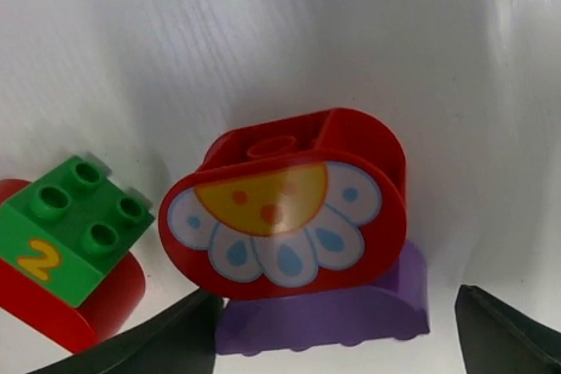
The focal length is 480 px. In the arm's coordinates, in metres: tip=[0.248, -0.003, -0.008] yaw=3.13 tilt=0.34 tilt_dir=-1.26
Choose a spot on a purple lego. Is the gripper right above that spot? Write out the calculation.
Purple lego: at (387, 308)
Going straight down, the gripper lands at: (337, 297)
Error right in the picture ≈ 0.015 m
Error up in the picture ≈ 0.014 m, ignoring height (the point only appears below the landing spot because of the viewpoint)
Picture right, in the arm's axes = (cos(yaw), sin(yaw)) = (cos(3.13), sin(3.13)) = (-1.000, 0.012)
Picture up, in the arm's axes = (-sin(yaw), cos(yaw)) = (-0.012, -1.000)
Move = error right × picture right + error up × picture up = 0.015 × (-1.000, 0.012) + 0.014 × (-0.012, -1.000) = (-0.015, -0.014) m
New position = tip + move = (0.248, -0.003) + (-0.015, -0.014) = (0.233, -0.017) m
Distance to move = √((-0.015)² + (-0.014)²) = 0.021 m
Lined up (within 0.02 m)? 0.021 ≥ 0.02, so no
